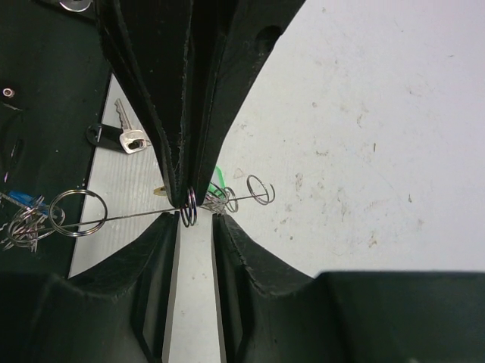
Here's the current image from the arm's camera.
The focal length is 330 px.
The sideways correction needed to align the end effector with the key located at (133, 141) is 0.06 m to the left.
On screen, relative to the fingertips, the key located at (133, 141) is higher.
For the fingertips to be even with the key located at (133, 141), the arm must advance 0.14 m.
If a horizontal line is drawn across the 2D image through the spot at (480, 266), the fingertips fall above it.
